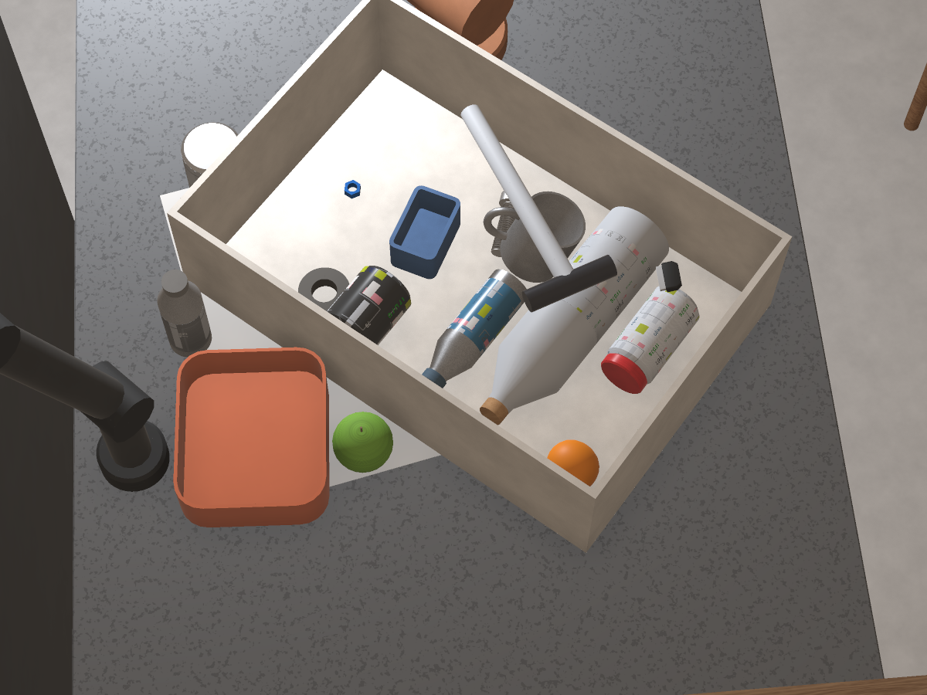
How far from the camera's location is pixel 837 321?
3422mm

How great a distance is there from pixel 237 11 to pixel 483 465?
0.747 m

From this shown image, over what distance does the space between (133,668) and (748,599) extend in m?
0.702

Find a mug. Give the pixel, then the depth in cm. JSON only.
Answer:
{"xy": [521, 242], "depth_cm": 231.1}

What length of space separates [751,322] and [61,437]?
1131 millimetres

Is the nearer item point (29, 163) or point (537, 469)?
point (537, 469)

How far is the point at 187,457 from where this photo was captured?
2274 millimetres

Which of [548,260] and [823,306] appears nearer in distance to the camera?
[548,260]

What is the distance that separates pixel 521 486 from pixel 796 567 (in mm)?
333

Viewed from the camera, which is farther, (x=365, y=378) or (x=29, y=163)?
(x=29, y=163)

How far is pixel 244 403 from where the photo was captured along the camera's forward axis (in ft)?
7.563

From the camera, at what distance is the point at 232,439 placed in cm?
228.5

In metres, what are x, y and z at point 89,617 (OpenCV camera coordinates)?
(-0.425, 0.307, 2.192)

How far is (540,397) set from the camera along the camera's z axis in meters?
2.253

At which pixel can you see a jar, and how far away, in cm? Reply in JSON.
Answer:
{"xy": [650, 340], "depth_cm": 227.3}

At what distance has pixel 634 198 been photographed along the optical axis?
2.359 meters

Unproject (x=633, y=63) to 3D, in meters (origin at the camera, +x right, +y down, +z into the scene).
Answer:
(0.222, -0.371, 2.523)

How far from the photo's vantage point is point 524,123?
2388 mm

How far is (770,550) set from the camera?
7.311ft
